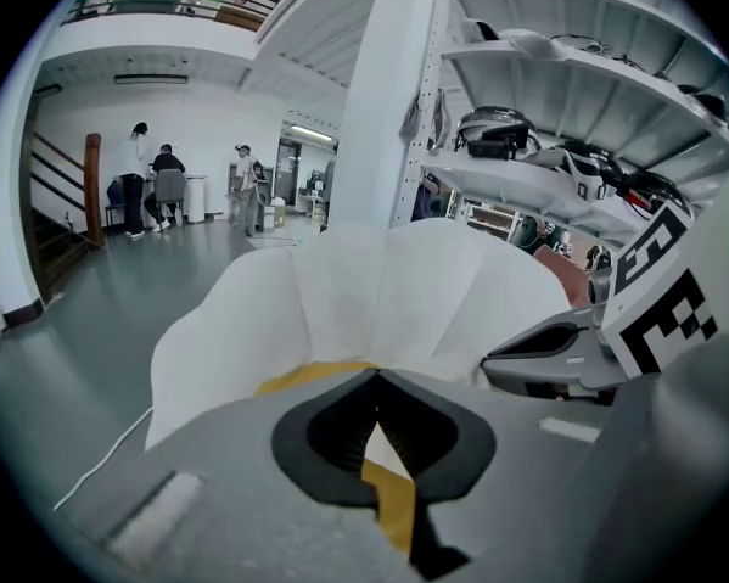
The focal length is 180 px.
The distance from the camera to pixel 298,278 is 41 centimeters.
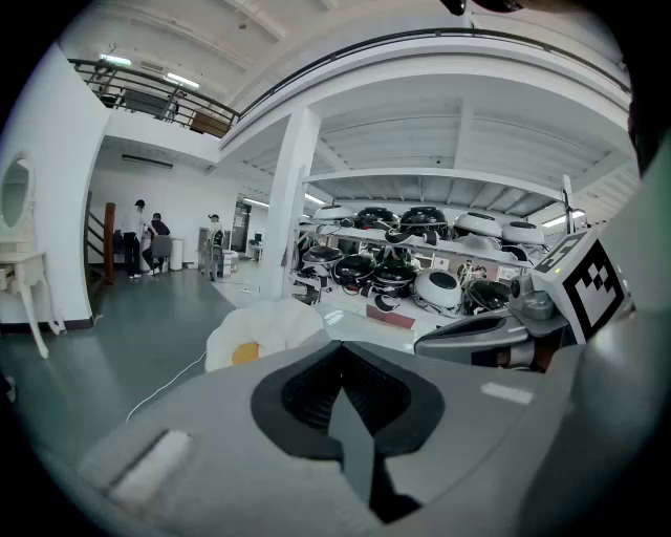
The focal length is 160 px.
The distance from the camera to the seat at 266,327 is 112 centimeters.
